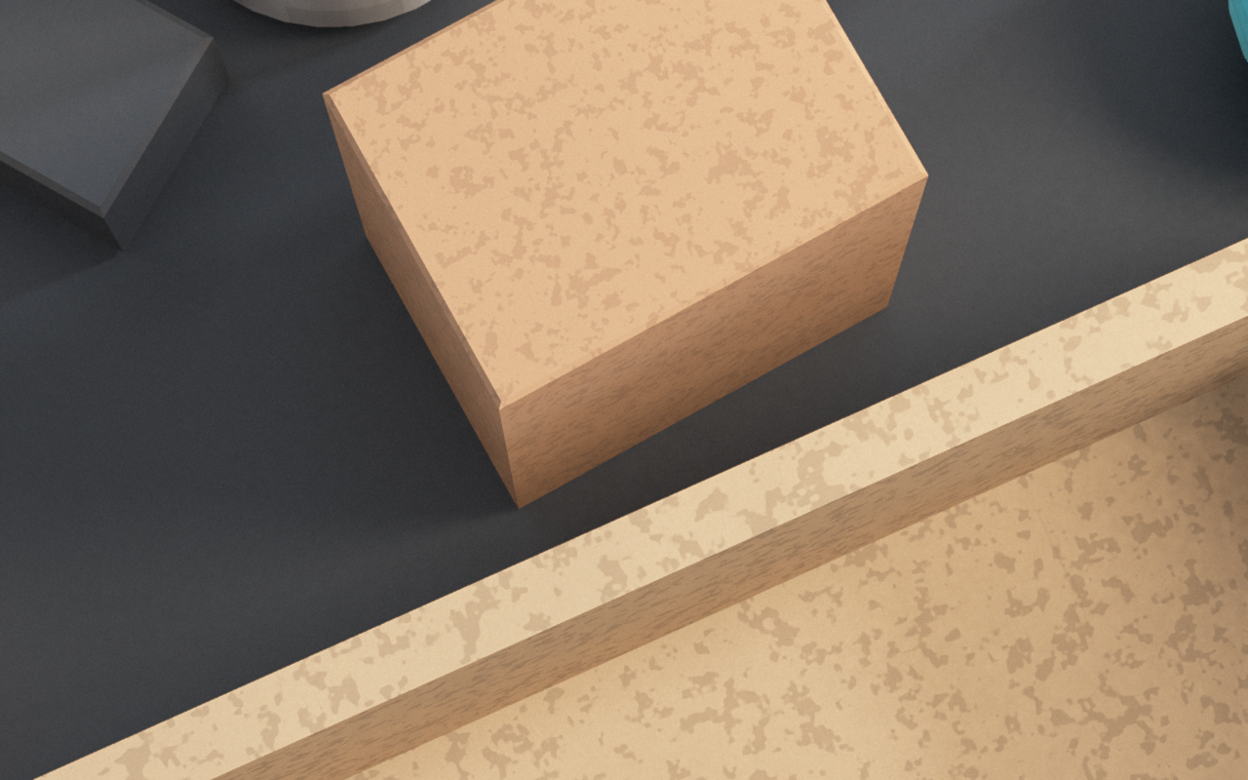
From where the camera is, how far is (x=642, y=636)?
23.73 inches

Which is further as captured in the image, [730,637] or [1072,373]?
[730,637]

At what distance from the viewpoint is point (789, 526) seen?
55.2 cm

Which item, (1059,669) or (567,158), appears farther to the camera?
(1059,669)

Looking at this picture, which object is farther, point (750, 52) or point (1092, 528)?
point (1092, 528)

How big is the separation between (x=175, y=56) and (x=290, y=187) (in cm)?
3.5

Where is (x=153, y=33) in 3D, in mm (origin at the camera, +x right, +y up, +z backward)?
(-74, 56, -610)

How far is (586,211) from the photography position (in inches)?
21.18

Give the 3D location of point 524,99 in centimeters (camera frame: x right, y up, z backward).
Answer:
(-1.4, 4.0, -54.1)

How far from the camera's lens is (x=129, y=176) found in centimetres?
60.7

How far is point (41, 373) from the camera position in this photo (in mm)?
627

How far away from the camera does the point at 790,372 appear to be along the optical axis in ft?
2.056

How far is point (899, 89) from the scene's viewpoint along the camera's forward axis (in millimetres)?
635

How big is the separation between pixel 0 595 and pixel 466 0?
0.404 feet

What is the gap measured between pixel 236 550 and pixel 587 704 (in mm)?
62

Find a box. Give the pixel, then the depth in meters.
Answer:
[624, 210], 0.538 meters

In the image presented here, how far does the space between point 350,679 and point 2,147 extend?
0.384ft

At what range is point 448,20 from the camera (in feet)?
2.092
